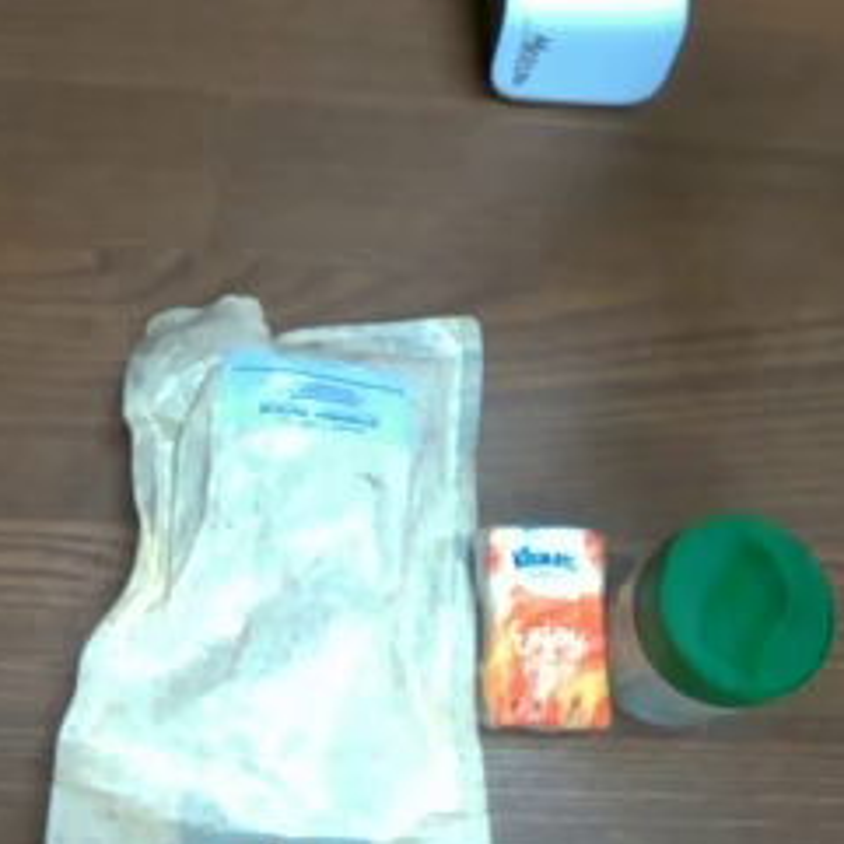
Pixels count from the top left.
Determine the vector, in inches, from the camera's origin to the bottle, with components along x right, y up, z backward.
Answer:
(3.9, -3.2, -15.4)
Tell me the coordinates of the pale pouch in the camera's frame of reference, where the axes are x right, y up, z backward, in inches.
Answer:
(-2.3, -5.3, -15.9)
